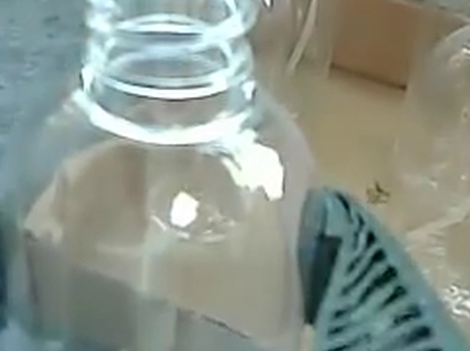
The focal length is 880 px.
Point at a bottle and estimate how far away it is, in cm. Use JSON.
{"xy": [153, 195], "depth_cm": 10.1}
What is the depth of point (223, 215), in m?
0.102
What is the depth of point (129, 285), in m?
0.101
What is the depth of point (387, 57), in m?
0.339
